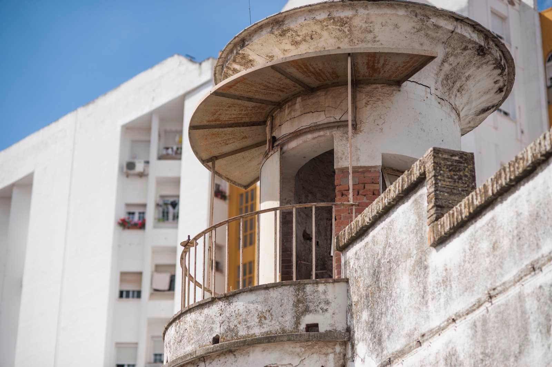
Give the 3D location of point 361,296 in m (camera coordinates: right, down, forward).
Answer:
(0.83, 1.10, 9.23)

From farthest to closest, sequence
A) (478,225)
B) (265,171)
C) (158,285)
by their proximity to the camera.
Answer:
(158,285)
(265,171)
(478,225)

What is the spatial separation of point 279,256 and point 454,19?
3.69 m

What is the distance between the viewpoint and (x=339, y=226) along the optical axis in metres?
10.9

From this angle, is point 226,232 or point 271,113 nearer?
point 226,232

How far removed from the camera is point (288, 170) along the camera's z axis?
12852 millimetres

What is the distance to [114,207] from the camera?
145 ft

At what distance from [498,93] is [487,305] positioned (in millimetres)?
7217

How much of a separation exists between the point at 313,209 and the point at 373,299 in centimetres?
169

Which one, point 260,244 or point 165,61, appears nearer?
point 260,244

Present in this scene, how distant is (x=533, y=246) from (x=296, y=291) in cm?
388

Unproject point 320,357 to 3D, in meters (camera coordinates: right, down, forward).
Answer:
(0.45, 1.76, 9.55)

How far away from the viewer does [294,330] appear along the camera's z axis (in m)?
9.66

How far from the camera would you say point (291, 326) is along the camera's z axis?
31.8ft

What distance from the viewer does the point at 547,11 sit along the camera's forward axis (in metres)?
41.5

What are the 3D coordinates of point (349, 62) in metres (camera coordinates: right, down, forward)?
(0.84, -1.39, 10.84)

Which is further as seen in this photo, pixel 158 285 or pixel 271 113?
pixel 158 285

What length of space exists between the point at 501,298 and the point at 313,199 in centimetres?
732

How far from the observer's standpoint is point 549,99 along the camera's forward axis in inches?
1604

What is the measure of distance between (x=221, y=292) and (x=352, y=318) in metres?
36.4

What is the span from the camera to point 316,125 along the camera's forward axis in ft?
39.1

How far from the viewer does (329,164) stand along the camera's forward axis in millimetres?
14461

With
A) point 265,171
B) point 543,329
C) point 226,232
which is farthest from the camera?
point 265,171
